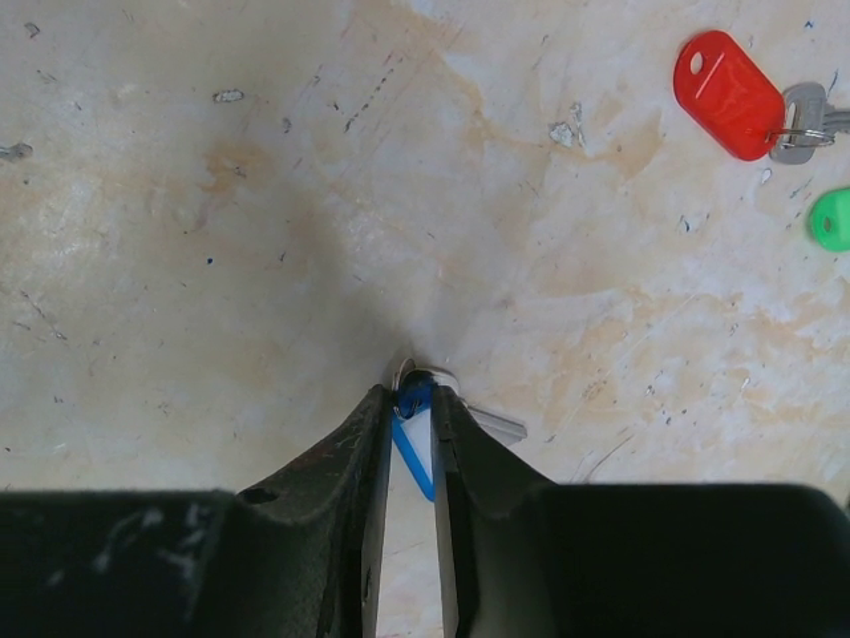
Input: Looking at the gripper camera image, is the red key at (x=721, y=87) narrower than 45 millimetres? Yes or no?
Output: yes
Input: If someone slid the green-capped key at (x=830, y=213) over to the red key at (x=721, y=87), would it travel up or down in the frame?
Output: up
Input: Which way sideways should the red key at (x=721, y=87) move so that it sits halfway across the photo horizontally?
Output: left
